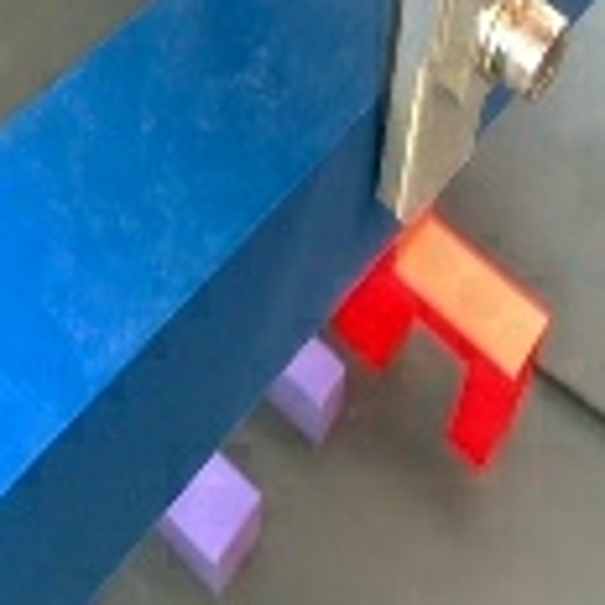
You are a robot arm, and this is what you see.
Question: How much further from the lens than the point at x=325, y=268 is the point at x=419, y=591 in m? Answer in JSON.
Answer: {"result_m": 0.225}

Question: How much further from the lens than the point at x=2, y=132 is the point at x=352, y=232 in m? Answer in JSON.
Answer: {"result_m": 0.022}

Question: How far off is the point at x=325, y=268 from the point at x=279, y=33 in m? Answer in JSON.
Answer: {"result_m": 0.032}

Question: What distance is the point at x=279, y=33 from the camera at in m? Answer in JSON.
Answer: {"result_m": 0.142}

Question: depth from camera for the point at x=132, y=132
Use m. Answer in JSON.
Answer: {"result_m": 0.129}

Question: What's the distance between the point at x=419, y=591 and the point at x=2, y=132 in m? Answer in JSON.
Answer: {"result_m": 0.290}

